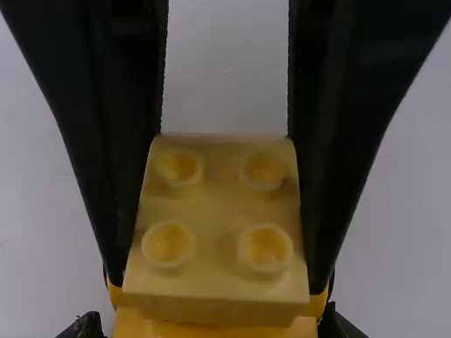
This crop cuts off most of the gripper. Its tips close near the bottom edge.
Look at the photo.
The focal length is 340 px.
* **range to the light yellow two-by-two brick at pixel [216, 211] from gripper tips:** 0.043 meters.
